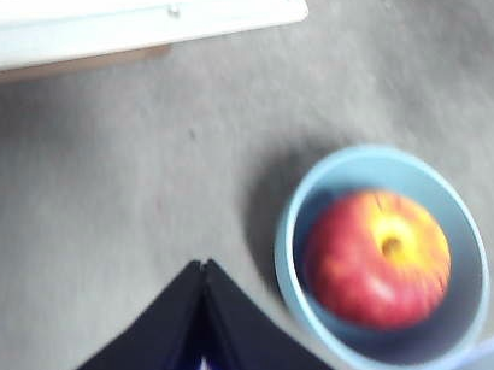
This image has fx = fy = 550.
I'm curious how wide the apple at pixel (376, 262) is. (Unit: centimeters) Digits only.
7.3
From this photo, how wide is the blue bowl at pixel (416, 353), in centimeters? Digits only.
11.7
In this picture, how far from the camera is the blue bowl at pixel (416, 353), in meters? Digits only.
0.287
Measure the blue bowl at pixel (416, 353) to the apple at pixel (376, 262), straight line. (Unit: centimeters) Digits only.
5.7
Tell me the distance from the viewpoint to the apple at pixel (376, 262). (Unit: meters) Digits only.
0.274
